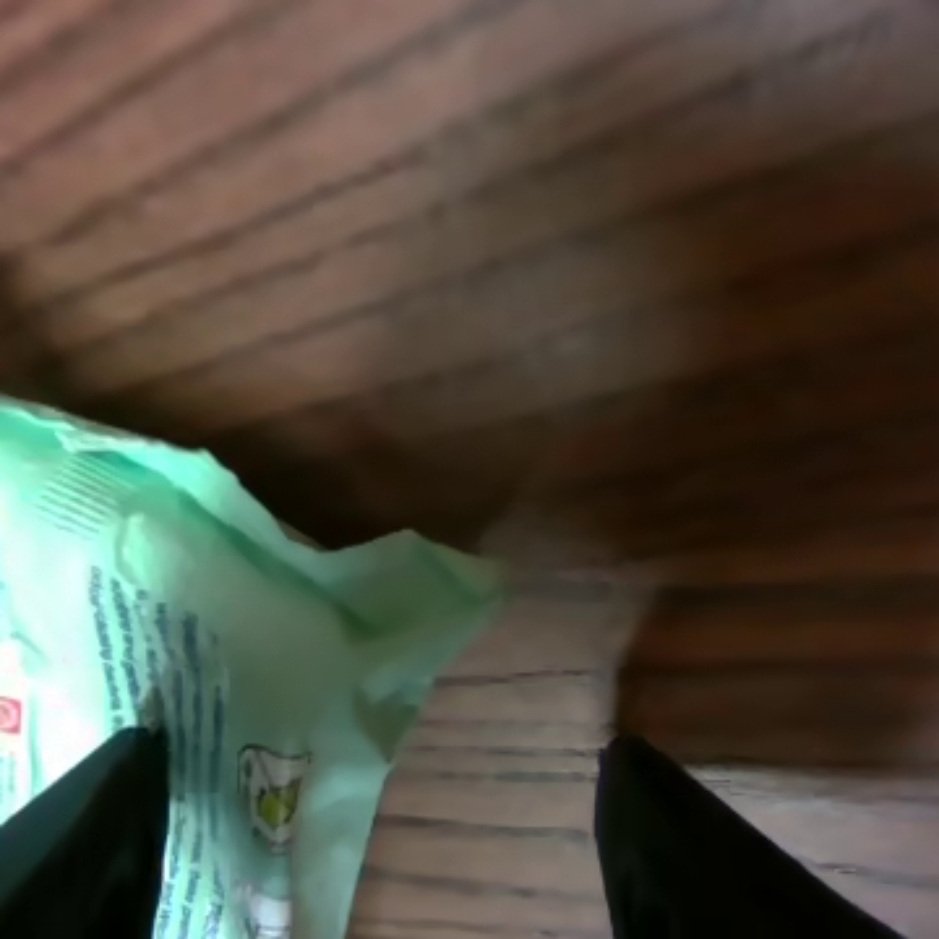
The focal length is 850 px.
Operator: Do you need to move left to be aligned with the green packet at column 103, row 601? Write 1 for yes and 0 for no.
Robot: 1
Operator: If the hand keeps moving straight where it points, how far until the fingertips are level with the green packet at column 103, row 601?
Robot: About 0.4 inches
